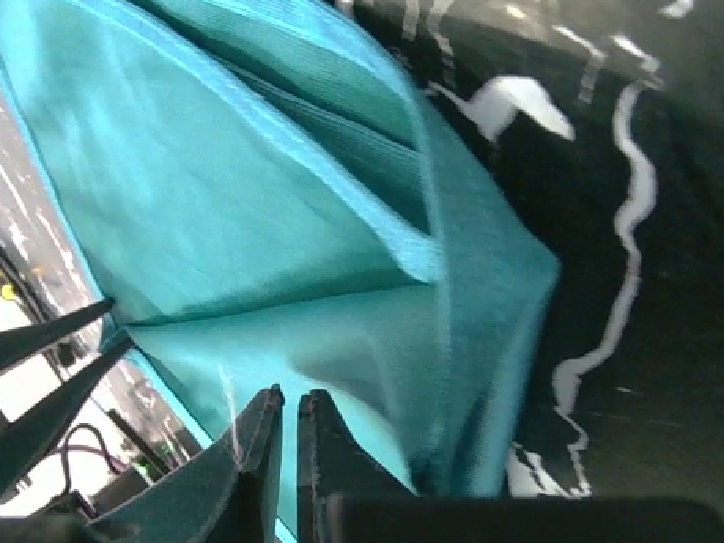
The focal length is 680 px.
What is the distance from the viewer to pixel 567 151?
3.48 inches

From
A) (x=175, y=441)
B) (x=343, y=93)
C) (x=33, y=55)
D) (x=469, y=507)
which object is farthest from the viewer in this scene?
(x=175, y=441)

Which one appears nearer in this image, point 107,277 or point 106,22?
point 106,22

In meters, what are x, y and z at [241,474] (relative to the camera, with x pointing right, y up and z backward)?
(-0.017, -0.029, -0.093)

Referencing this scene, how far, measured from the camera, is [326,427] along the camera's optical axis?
0.113 m

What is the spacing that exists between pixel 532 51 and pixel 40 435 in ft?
0.942

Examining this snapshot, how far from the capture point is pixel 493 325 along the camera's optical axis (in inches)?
4.00

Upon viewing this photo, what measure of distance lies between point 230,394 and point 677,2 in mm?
220

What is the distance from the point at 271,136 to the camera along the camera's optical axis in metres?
0.124

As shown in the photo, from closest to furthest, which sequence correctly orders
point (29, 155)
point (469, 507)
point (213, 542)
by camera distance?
1. point (469, 507)
2. point (213, 542)
3. point (29, 155)

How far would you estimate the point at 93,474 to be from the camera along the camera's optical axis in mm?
655

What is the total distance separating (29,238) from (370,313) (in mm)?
381

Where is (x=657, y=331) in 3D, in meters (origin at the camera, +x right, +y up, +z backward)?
(0.039, -0.008, -0.093)

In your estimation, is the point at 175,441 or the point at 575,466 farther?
the point at 175,441

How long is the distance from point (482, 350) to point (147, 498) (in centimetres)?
5.4

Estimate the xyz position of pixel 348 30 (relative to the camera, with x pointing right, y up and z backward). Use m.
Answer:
(-0.002, 0.034, -0.100)

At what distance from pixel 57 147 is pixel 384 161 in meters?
0.186

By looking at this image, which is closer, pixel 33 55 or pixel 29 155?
pixel 33 55

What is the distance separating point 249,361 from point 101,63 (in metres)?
0.097

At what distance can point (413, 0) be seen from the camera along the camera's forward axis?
9.3cm

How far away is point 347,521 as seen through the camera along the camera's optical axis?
1.49 inches

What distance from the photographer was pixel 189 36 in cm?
13.7

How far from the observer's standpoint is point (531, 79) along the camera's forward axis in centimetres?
8.6
